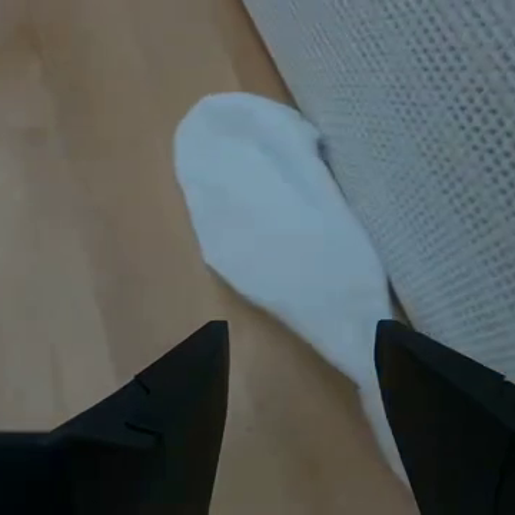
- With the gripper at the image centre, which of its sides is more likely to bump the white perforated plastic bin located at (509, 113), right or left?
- Right.
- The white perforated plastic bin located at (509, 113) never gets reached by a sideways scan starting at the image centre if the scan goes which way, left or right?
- Left.
